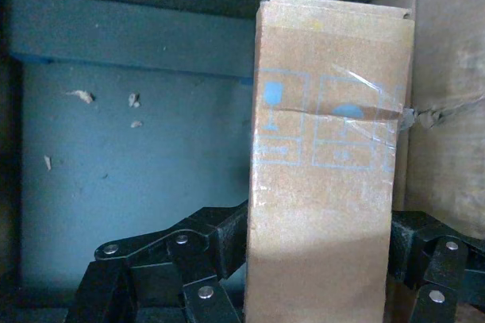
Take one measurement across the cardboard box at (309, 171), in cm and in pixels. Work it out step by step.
Actual size: about 5.0 cm
Edge pixels: (252, 169), (392, 175)
Size in the image = sqrt((392 - 252)^2 + (175 - 169)^2) = 140 px
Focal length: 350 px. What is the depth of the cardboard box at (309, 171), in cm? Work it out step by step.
Distance from the camera = focal length * actual size / size in the image = 350 * 5.0 / 140 = 12.5 cm
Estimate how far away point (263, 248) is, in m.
0.12
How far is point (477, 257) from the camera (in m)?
0.11
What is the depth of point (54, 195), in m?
0.25
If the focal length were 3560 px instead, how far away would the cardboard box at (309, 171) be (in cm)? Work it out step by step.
Distance from the camera = focal length * actual size / size in the image = 3560 * 5.0 / 140 = 127.1 cm
